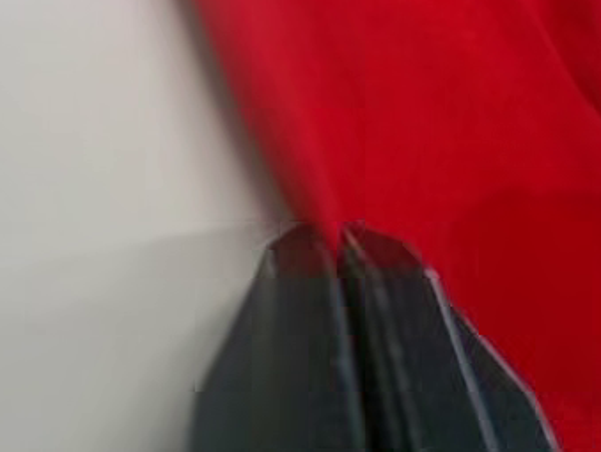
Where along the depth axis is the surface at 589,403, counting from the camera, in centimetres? 10.6
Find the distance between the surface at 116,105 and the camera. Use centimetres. 10.0
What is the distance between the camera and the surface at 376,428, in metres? 0.062
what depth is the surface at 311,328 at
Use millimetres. 66
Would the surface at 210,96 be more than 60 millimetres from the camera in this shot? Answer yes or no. Yes.
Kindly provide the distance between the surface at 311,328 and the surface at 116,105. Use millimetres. 52
